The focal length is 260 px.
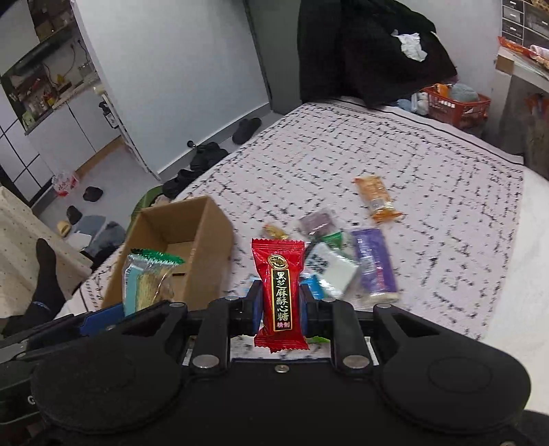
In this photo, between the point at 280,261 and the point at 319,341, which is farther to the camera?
the point at 319,341

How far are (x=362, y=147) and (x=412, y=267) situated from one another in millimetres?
294

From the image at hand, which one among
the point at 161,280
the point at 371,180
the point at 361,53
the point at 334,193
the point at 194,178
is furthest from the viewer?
the point at 194,178

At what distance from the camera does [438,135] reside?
472 millimetres

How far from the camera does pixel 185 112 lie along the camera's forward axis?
1.313 metres

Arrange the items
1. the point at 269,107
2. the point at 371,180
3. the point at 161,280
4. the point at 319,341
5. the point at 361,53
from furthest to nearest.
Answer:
the point at 269,107
the point at 361,53
the point at 371,180
the point at 319,341
the point at 161,280

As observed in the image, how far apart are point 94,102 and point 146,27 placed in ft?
4.339

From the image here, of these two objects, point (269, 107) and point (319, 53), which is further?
point (269, 107)

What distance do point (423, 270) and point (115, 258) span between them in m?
0.567

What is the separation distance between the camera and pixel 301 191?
0.464 m

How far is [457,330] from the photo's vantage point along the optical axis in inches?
9.50

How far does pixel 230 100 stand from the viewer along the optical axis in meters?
1.465

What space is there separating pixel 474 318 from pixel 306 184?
0.361 meters

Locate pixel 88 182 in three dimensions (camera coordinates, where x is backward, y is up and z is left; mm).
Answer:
(-1742, 384, 1683)

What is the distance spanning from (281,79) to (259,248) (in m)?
1.606

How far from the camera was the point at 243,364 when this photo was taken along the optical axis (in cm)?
5.7

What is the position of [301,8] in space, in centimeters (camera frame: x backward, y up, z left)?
(-57.4, 67.3, -6.1)

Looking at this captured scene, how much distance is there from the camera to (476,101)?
479 millimetres

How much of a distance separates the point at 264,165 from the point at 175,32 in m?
1.144

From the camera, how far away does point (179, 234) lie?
42.8cm

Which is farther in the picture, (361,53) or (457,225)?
(361,53)

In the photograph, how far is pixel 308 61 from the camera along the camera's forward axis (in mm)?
585

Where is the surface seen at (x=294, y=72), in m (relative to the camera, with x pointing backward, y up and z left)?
(-1.322, 0.910, -0.074)
